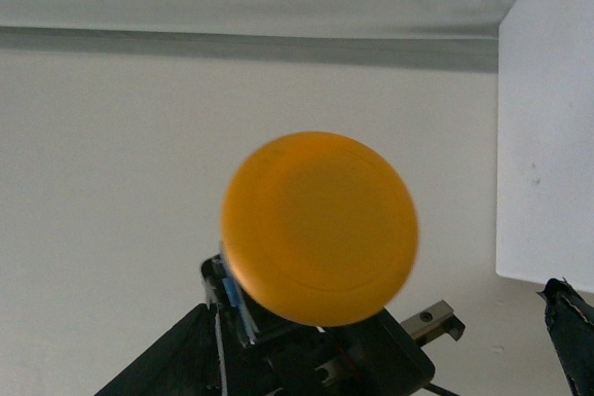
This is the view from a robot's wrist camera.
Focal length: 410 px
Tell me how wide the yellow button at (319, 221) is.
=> About 0.038 meters, judging by the image.
